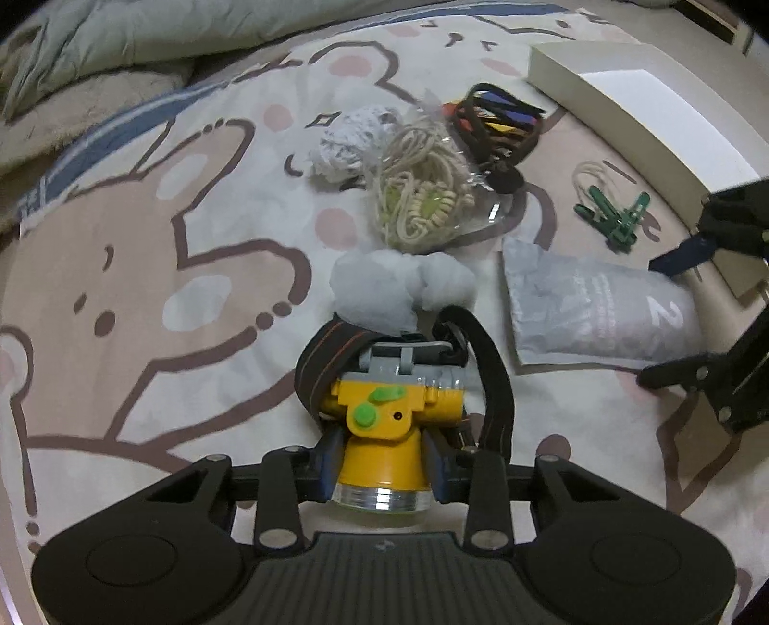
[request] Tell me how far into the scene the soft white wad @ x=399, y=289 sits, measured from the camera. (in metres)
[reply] Roughly 0.180 metres.
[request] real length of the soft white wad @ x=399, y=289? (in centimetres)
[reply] Roughly 7.8 centimetres.
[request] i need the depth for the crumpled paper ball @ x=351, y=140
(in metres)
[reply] Roughly 0.235 metres.
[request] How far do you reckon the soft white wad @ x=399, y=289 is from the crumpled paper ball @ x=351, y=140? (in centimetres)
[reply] Roughly 14.2 centimetres.
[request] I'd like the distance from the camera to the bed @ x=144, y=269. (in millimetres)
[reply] Roughly 253 millimetres.
